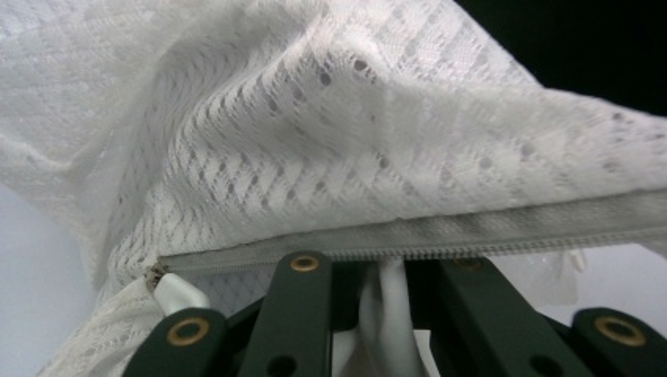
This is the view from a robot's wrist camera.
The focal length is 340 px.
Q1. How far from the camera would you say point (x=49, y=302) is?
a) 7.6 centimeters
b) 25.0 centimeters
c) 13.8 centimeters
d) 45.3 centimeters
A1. c

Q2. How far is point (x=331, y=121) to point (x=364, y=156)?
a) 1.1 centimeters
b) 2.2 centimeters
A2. a

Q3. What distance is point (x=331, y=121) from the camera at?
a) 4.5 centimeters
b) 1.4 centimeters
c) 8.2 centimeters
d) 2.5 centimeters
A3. c

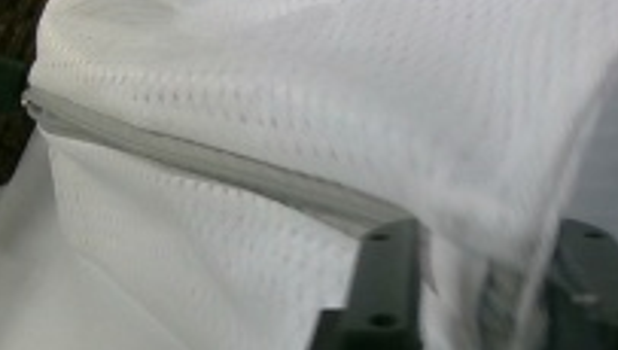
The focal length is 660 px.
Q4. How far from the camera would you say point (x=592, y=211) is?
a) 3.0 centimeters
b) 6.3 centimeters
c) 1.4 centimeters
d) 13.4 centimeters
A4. d

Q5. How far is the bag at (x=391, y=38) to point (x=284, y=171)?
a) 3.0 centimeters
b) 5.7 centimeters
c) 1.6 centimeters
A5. b

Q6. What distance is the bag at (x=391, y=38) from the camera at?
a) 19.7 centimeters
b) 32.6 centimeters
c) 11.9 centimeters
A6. a

